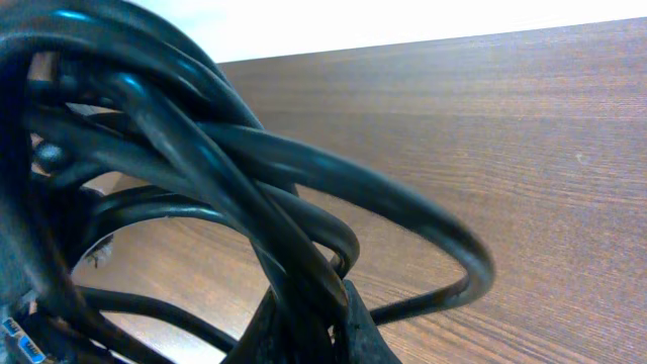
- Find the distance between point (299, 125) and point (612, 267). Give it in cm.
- About 45.3 centimetres.
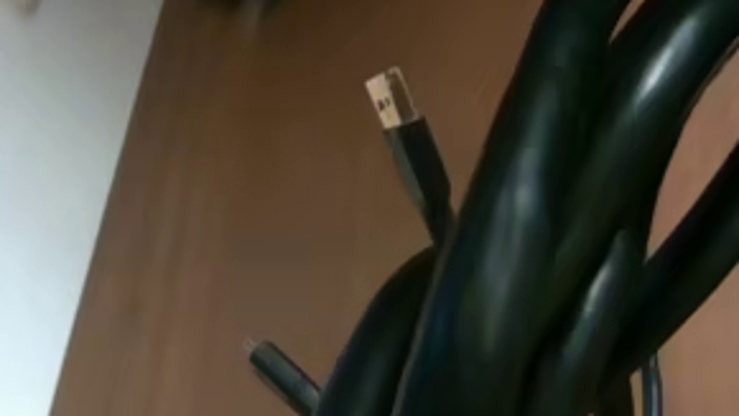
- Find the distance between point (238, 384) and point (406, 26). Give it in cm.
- About 31.6 centimetres.
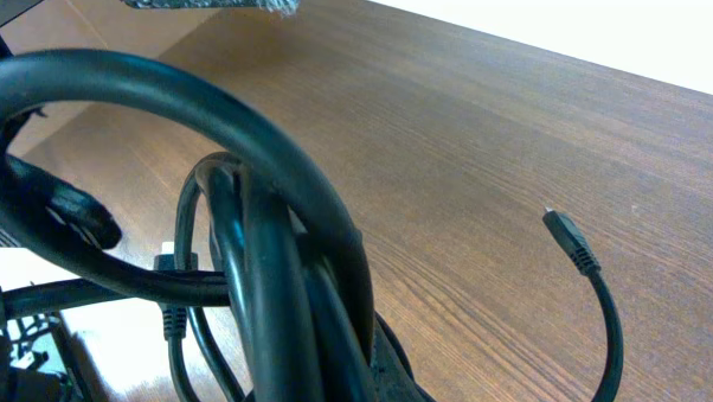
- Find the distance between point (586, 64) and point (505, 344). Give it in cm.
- About 41.1 centimetres.
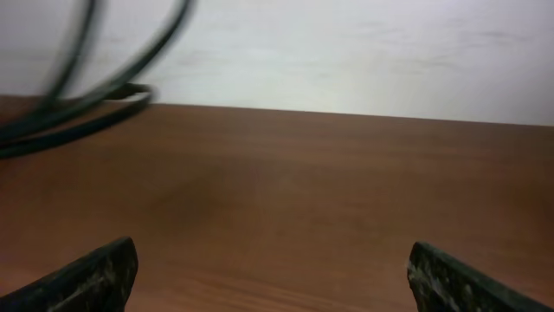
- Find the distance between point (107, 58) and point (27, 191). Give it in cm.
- About 32.9 centimetres.
